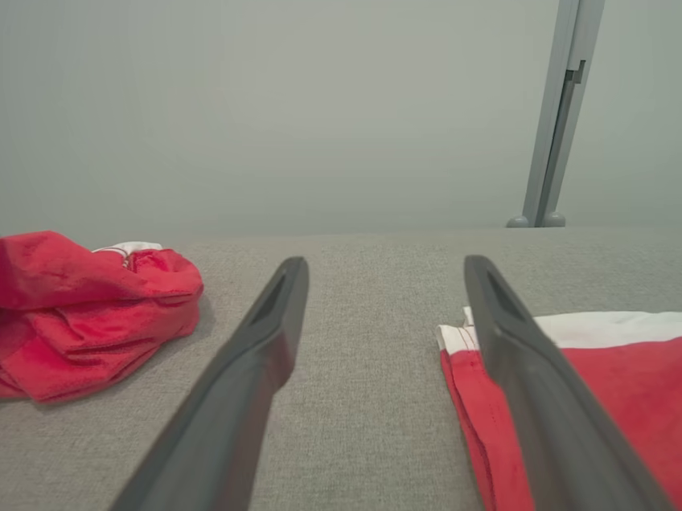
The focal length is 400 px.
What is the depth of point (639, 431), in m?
0.185
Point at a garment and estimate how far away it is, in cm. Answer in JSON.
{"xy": [33, 315], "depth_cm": 22.2}
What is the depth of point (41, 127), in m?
0.597
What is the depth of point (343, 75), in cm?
59.9
